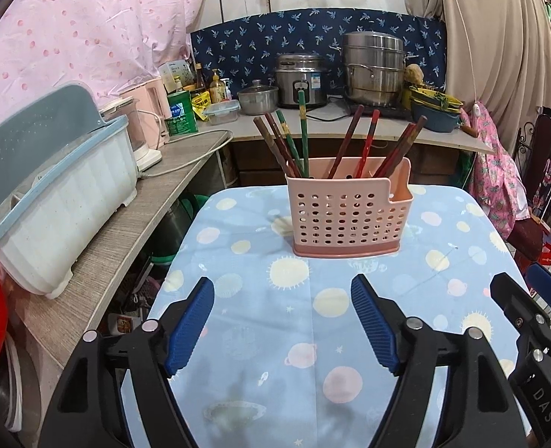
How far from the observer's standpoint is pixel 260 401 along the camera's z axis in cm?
21.2

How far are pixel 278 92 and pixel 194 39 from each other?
673 mm

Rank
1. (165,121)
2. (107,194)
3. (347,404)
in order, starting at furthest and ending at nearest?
(165,121), (107,194), (347,404)

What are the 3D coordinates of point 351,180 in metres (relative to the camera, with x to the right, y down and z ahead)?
(0.094, -0.054, 0.270)

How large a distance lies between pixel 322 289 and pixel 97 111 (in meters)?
0.62

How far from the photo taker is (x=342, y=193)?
287 millimetres

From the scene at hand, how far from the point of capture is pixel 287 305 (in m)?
0.31

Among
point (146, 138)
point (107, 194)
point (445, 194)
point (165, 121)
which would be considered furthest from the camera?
point (165, 121)

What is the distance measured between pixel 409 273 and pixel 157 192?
522 mm

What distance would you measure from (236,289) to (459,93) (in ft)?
4.51

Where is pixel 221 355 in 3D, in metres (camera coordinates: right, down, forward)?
(-0.072, 0.173, 0.262)

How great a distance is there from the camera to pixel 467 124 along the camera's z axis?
76.9 cm

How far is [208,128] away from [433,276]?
907 millimetres

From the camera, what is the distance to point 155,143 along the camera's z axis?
2.197 feet

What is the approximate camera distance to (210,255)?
0.40m

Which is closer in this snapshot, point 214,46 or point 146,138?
point 146,138

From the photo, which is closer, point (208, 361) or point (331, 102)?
point (208, 361)

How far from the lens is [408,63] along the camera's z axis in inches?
31.75

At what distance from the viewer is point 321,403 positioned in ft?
0.66

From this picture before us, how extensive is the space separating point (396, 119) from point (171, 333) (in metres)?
1.03

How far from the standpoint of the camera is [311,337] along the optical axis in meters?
0.27

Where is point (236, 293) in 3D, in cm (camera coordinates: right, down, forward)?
(-5.9, 10.6, 33.4)
